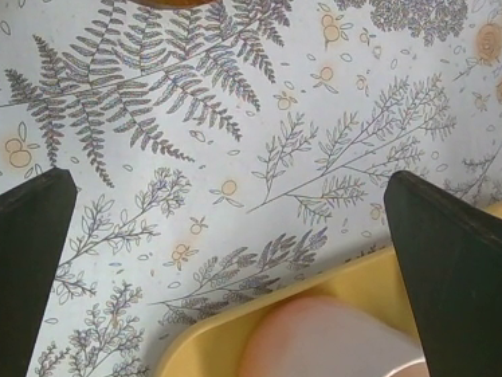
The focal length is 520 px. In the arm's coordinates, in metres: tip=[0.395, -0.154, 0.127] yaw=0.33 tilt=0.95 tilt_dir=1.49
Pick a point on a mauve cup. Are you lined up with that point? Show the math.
Mauve cup: pixel (322, 365)
Going straight down, the gripper lands at: (114, 146)
Error right in the image ≈ 0.077 m
Error up in the image ≈ -0.099 m
Image right, in the arm's axes = (cos(yaw), sin(yaw)) = (cos(0.33), sin(0.33)) = (0.946, 0.324)
Image up, in the arm's axes = (-sin(yaw), cos(yaw)) = (-0.324, 0.946)
Move = error right × image right + error up × image up = 0.077 × (0.946, 0.324) + (-0.099) × (-0.324, 0.946) = (0.105, -0.069) m
New position = tip + move = (0.395, -0.154) + (0.105, -0.069) = (0.500, -0.223) m
Length of the move = √(0.105² + (-0.069)²) = 0.126 m
Lined up (within 0.02 m)? 0.126 ≥ 0.02, so no
